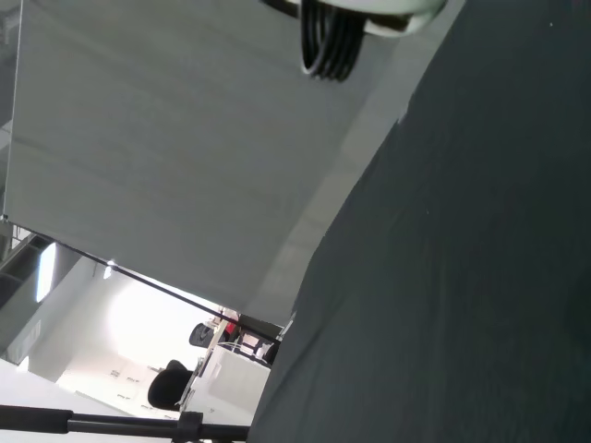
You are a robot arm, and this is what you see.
Work out how far the spot at pixel [229, 212] is from the camera's viewpoint. Give it in m.
2.05
Work out how far the spot at pixel [137, 328] is from the camera's viewpoint. Give it in m.
6.52
Work out how far the spot at pixel [46, 337] is from the camera's viewpoint. Give it in m.
6.26
Work out how far the spot at pixel [464, 104] is from the camera's viewpoint. Give it in m.
0.45
Work out how far the spot at pixel [442, 245] is from the camera's viewpoint. Give it in m.
0.34
Work out how far the spot at pixel [335, 377] is from the camera's viewpoint. Give it in m.
0.44
Taking depth into account, what's the distance between the spot at pixel [137, 328] and the spot at pixel [285, 170], in m?
5.17
